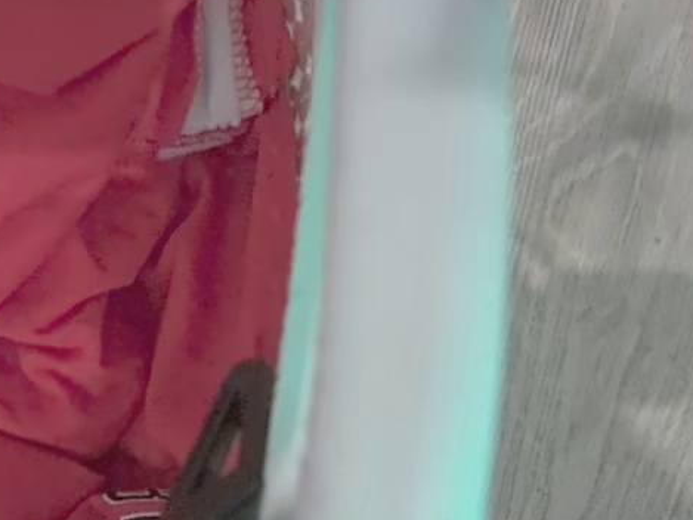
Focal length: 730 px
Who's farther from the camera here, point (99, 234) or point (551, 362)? point (551, 362)
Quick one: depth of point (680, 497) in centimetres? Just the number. 27.7
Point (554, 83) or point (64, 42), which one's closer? point (64, 42)
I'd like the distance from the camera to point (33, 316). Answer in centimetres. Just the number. 17.9
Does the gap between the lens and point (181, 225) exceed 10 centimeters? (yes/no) yes
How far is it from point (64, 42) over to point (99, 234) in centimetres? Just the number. 5.8
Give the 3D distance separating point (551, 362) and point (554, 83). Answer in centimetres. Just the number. 10.1
